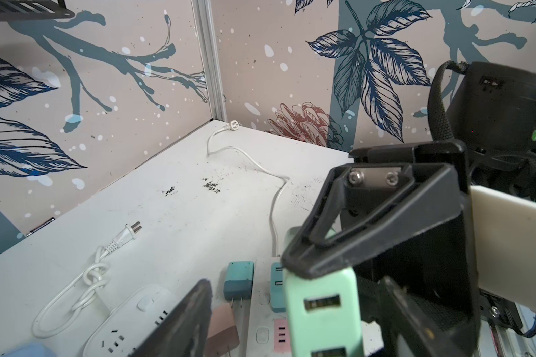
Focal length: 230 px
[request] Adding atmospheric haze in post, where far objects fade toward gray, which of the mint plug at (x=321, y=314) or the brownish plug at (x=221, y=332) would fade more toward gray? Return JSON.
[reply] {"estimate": "the brownish plug"}
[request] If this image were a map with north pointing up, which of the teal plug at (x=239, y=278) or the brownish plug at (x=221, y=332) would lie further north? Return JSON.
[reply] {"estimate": "the teal plug"}
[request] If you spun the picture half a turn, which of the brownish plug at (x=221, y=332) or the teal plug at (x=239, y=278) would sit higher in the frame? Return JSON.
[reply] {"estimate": "the brownish plug"}
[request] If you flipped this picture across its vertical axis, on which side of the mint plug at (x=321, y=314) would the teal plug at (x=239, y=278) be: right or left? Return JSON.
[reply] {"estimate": "right"}
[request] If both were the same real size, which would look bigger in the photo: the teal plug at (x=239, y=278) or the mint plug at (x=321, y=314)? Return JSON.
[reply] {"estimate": "the mint plug"}
